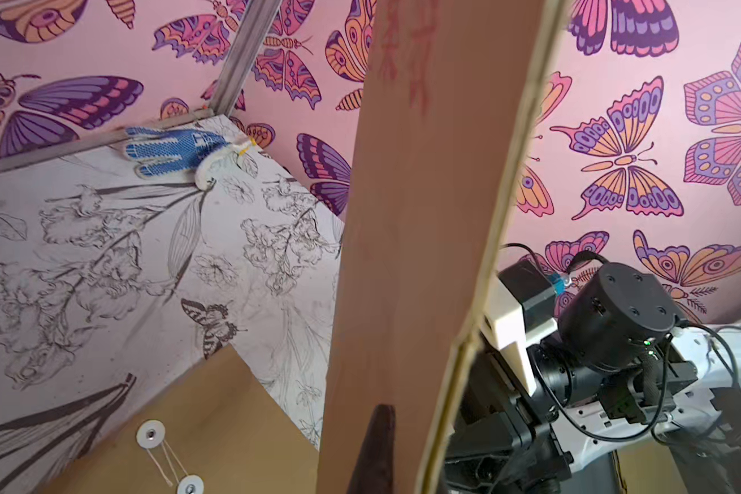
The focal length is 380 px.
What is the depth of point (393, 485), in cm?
6.9
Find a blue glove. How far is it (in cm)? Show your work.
Location: (163, 150)
Opposite edges: (175, 172), (176, 129)
Span in pixels = √((176 − 175)² + (172 − 129)²) = 43 px
Actual span ≈ 7.3 cm
Depth = focal length × actual span ÷ span in pixels = 380 × 7.3 ÷ 43 = 64.5 cm
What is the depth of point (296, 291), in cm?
60.8
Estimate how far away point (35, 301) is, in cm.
39.0
